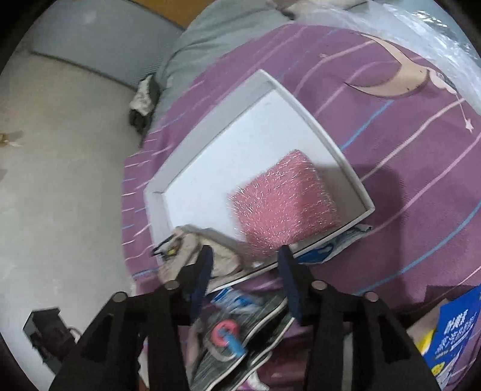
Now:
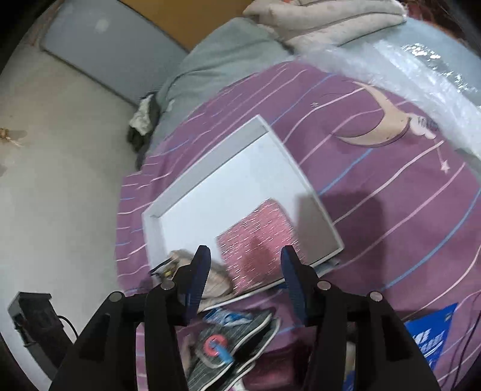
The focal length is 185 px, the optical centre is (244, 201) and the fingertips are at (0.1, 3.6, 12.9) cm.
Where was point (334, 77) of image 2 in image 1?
[340, 30]
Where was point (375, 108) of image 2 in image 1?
[389, 59]
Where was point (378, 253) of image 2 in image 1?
[410, 218]
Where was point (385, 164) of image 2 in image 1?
[409, 116]
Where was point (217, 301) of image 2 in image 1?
[227, 280]
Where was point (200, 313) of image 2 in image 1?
[209, 295]
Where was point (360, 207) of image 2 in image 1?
[386, 163]
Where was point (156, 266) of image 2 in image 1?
[159, 244]
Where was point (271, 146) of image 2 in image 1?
[280, 101]
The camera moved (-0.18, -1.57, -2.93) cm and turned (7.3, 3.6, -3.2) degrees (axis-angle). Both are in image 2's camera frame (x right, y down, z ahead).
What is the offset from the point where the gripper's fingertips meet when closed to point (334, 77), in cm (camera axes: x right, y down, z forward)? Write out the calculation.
Same point in image 1: (340, 30)
Lens distortion: too large to triangulate
Depth: about 19.5 cm
Right of the camera: about 12.7 cm
Down from the camera: about -17.6 cm
From the fingertips = (right, down, depth) - fingertips = (12.7, -17.6, 19.5) - (0.1, 3.6, 12.9) = (12.6, -21.2, 6.6) cm
Is that point where the fingertips would close? no
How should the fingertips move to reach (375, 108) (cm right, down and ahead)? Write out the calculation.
Same point in image 1: (389, 59)
Lens distortion: too large to triangulate
Depth: about 16.0 cm
Right of the camera: about 15.7 cm
Down from the camera: about -11.2 cm
From the fingertips = (right, down, depth) - fingertips = (15.7, -11.2, 16.0) - (0.1, 3.6, 12.9) = (15.6, -14.8, 3.1) cm
Is that point where the fingertips would close? no
